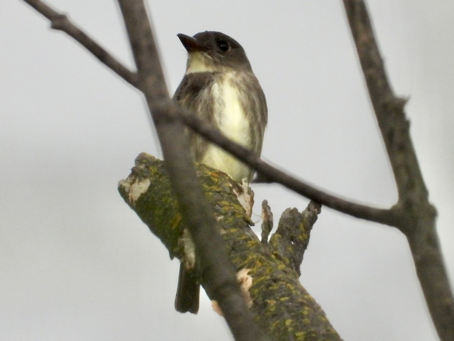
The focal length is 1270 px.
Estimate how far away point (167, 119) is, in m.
0.365
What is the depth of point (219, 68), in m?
0.789
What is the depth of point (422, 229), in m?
0.371
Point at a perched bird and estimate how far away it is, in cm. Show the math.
Pixel: (226, 111)
Opposite edges: (194, 312), (226, 35)
Size in the image = sqrt((226 - 194)^2 + (312 - 35)^2) = 279 px
Physical size ≈ 16.5 cm
Depth = focal length * physical size / size in the image = 1270 * 16.5 / 279 = 75.1 cm
